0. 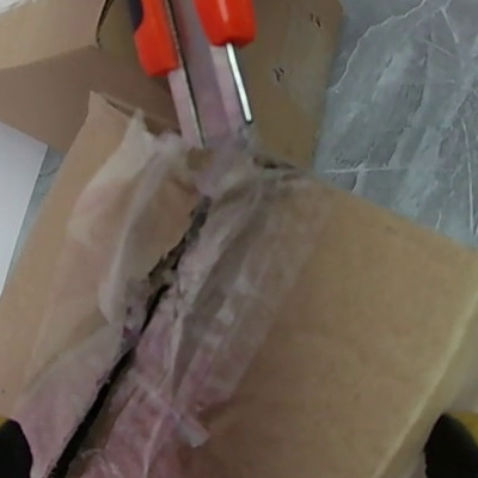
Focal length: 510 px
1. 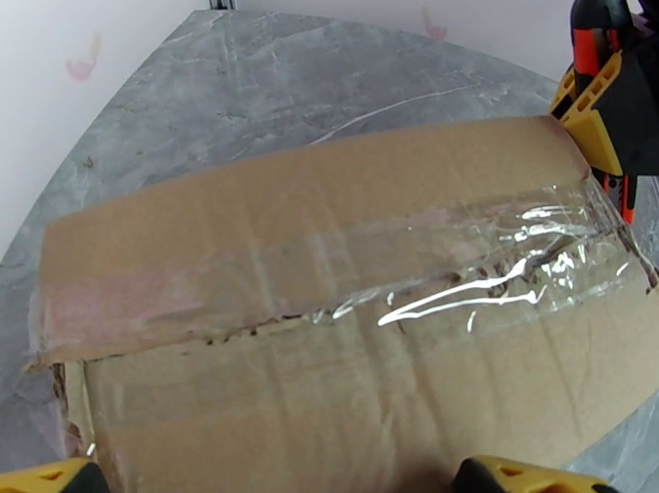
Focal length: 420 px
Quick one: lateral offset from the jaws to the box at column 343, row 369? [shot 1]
Right 1.4 cm
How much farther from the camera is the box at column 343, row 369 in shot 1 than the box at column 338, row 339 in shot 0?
2.2 cm
